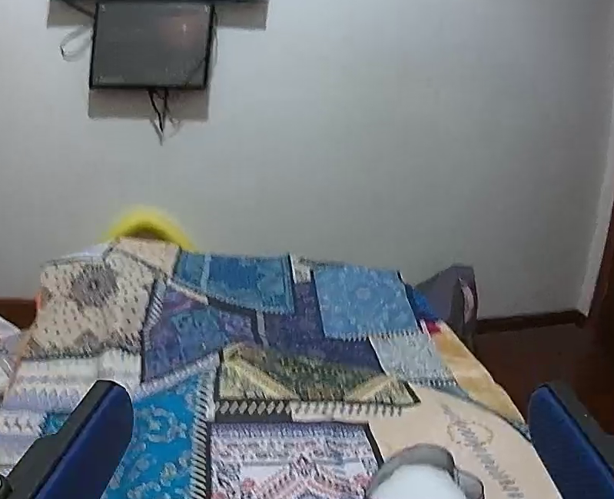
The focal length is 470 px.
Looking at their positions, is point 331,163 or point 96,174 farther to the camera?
point 331,163

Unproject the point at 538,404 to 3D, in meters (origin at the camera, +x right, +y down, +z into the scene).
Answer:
(0.057, 0.038, 0.102)

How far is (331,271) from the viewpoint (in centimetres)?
102.2

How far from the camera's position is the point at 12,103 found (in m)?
1.332

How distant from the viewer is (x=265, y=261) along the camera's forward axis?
107.6 cm

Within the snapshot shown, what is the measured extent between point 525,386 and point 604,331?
65.9 centimetres

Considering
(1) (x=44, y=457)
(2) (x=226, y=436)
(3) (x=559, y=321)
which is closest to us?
(1) (x=44, y=457)

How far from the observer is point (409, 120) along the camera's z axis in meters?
1.683

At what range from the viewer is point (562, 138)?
1872 mm

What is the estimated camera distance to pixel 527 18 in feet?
5.466

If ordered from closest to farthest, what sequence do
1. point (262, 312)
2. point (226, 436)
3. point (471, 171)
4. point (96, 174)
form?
point (226, 436) → point (262, 312) → point (96, 174) → point (471, 171)

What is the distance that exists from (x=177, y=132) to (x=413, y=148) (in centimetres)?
86.1

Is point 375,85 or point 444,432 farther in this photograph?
point 375,85

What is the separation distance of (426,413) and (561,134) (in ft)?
6.000

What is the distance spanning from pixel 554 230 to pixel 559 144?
40.9 cm

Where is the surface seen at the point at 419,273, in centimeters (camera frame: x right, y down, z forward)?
(46.0, 9.7, 189.0)

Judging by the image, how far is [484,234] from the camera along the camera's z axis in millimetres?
1911

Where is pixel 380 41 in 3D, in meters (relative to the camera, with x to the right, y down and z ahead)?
(0.256, -0.747, 1.571)

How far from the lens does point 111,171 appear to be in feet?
4.898

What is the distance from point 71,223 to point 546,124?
1.951m

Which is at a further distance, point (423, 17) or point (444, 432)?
point (423, 17)

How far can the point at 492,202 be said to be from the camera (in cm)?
187.4

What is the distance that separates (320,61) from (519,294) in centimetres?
139.0
